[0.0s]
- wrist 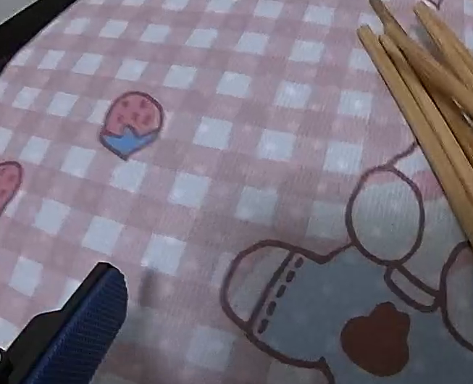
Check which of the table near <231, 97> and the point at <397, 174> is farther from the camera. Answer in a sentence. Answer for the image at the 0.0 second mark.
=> I think the table near <231, 97>.
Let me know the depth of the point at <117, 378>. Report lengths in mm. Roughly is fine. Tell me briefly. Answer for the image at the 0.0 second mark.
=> About 126 mm.
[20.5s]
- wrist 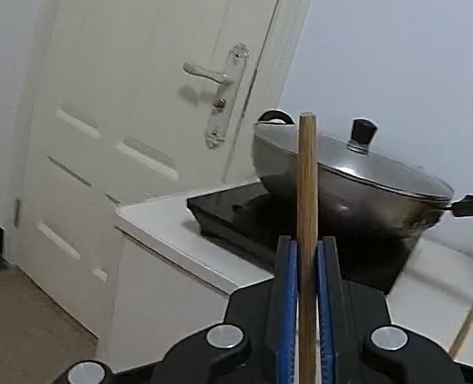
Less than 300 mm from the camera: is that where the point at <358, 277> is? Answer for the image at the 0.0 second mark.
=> yes
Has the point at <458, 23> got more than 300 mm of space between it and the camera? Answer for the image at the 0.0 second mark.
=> no
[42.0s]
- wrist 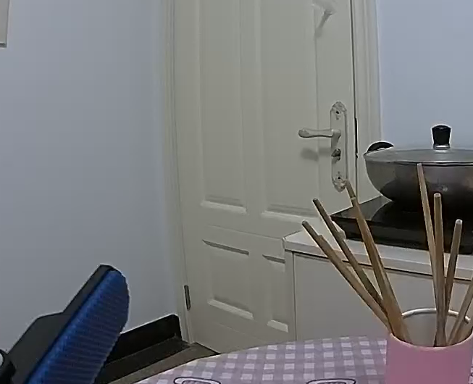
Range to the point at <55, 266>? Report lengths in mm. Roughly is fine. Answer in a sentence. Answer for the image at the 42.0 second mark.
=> I'd say 1569 mm.
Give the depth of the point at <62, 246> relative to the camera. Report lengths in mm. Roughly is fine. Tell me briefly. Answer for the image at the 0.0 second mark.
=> 151 mm, roughly.
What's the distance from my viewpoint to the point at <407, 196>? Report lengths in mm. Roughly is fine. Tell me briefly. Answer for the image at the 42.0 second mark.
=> Estimated at 776 mm.
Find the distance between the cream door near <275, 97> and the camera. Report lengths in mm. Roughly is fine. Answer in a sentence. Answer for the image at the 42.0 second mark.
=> Its depth is about 1404 mm.
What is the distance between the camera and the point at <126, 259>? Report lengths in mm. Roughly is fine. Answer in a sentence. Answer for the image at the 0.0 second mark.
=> I'd estimate 145 mm.
